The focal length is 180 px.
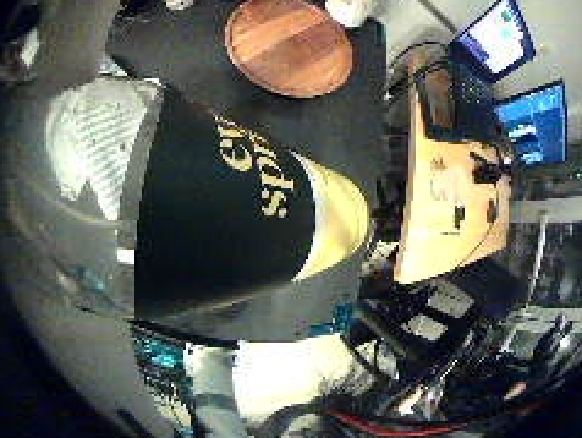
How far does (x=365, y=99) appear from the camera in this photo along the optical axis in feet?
1.080

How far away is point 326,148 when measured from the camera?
0.326 m

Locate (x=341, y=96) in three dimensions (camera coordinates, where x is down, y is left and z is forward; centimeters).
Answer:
(-25.1, -10.3, 31.4)

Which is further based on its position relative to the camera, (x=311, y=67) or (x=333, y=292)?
(x=333, y=292)

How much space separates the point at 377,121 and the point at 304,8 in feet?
1.030

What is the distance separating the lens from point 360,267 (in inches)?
15.39

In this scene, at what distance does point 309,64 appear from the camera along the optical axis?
0.819ft

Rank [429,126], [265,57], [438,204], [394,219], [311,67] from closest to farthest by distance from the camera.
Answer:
[265,57] < [311,67] < [429,126] < [438,204] < [394,219]

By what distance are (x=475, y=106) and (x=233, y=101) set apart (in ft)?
2.069

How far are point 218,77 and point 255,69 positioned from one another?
0.076 m

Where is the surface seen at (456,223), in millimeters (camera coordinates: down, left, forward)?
(64, -563, 503)

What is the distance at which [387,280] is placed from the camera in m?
1.286

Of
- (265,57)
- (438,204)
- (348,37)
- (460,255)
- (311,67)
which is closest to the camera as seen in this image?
(265,57)

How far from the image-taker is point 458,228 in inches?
20.14

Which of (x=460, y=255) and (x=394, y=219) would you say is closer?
(x=460, y=255)

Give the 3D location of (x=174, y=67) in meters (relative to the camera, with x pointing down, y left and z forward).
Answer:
(-0.247, 0.227, 0.226)

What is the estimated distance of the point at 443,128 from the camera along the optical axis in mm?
415

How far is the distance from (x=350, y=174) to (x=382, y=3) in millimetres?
571

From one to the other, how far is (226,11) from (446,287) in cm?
272.6

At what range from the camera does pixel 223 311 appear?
13.10 inches

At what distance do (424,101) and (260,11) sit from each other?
0.514 meters

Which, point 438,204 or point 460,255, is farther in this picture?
point 460,255

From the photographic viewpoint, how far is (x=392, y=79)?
58.9 cm
